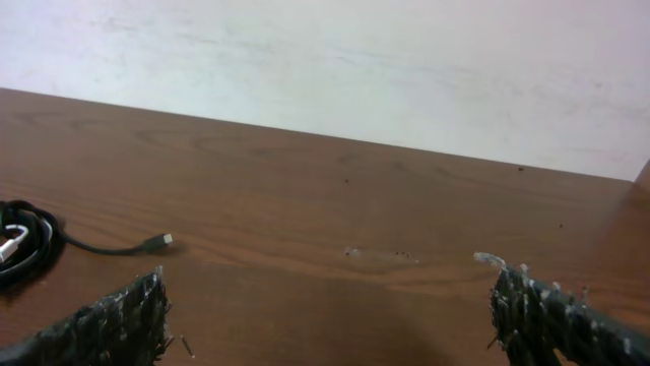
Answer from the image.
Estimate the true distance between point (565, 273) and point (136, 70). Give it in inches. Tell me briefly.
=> approx 27.9 inches
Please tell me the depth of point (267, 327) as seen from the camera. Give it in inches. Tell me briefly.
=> Somewhere near 10.5 inches.
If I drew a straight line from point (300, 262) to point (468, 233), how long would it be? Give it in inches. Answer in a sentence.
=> It comes to 8.7 inches.
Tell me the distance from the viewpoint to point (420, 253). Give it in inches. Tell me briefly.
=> Around 14.5 inches.
